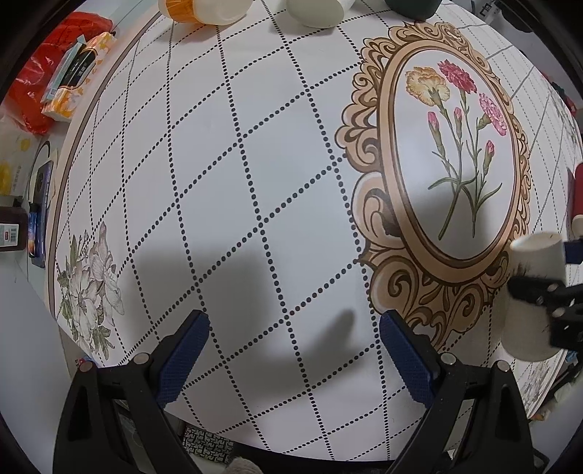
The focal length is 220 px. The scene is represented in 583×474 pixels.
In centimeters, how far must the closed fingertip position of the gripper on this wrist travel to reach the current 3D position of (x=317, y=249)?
8.9

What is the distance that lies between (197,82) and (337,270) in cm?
28.7

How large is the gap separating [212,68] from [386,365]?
421 millimetres

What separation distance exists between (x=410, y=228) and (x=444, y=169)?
0.09 meters

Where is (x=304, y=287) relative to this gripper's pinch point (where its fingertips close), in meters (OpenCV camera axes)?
(0.011, 0.005, 0.081)

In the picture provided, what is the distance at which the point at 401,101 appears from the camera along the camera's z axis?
0.20m

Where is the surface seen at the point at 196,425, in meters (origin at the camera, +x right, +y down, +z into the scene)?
(-0.144, 0.265, 0.226)

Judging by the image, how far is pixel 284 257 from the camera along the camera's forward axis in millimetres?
212

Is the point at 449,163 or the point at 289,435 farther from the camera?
the point at 289,435

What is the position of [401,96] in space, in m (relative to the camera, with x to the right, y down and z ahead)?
(0.127, -0.177, 0.196)

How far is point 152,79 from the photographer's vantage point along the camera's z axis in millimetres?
212

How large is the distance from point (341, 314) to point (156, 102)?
0.35 meters

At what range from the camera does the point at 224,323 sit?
21.8cm

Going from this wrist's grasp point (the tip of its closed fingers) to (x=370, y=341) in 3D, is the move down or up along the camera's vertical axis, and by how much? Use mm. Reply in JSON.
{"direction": "down", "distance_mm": 65}

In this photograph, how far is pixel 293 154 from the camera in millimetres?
207

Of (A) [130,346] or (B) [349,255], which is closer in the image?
(B) [349,255]

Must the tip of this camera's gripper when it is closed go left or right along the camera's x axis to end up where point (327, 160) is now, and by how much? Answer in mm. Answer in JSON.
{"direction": "right", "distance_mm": 33}

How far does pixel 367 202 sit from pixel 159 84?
12.86 inches

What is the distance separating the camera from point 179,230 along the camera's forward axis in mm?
217

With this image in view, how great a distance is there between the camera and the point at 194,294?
21.9cm

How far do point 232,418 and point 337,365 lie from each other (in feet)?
0.53

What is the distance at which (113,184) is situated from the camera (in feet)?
0.73

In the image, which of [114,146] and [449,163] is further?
[114,146]

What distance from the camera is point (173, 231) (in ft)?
0.71

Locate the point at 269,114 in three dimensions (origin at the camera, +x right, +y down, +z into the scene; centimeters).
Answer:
(-2.6, -14.0, 20.7)
